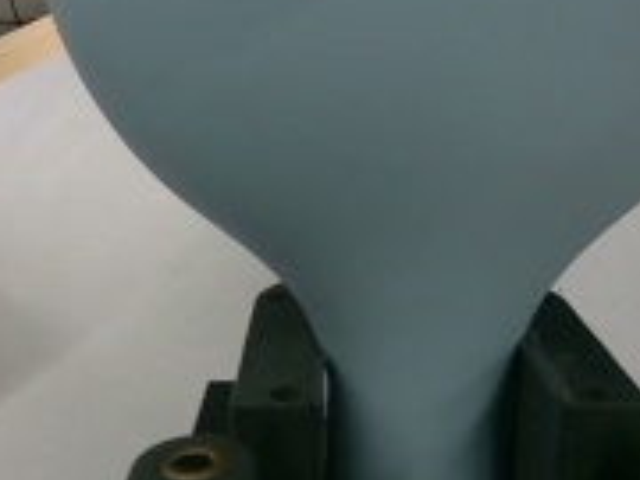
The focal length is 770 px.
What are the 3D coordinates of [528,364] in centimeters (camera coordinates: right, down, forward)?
(2.3, 1.4, 8.3)

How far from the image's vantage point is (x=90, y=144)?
36.1cm

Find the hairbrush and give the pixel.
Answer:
(414, 218)

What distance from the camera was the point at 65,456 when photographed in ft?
0.76

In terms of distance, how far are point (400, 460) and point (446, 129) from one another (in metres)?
0.04

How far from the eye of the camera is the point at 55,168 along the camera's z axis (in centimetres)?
34.8

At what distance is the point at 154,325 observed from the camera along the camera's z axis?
0.27 m

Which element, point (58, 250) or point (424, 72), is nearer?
point (424, 72)

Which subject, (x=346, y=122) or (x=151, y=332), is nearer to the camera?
(x=346, y=122)

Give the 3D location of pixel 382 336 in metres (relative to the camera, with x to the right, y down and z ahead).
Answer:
(0.007, 0.010, 0.082)

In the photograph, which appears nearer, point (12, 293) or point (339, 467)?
point (339, 467)

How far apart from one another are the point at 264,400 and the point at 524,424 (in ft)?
0.10

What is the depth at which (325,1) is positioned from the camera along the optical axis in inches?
2.55

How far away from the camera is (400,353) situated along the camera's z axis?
0.08 meters

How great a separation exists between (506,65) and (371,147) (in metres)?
0.01

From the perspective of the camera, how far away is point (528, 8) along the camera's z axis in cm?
6.4

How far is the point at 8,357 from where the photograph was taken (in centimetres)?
26.4
